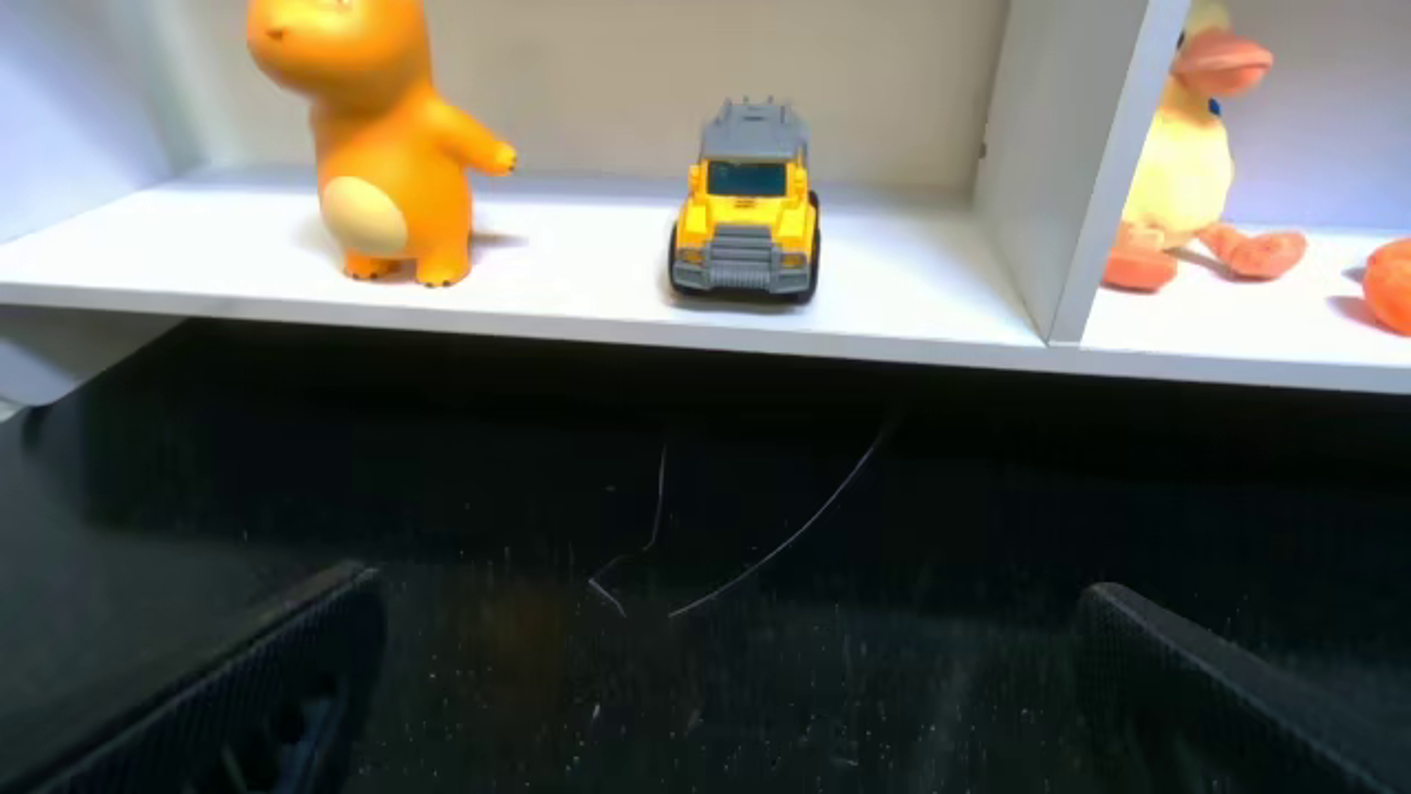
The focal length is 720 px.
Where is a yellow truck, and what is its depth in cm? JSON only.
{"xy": [746, 223], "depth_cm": 28.4}
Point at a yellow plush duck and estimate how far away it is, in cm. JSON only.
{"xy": [1222, 65], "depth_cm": 29.3}
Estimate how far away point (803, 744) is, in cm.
23.8
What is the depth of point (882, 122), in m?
0.426
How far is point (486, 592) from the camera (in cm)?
29.6
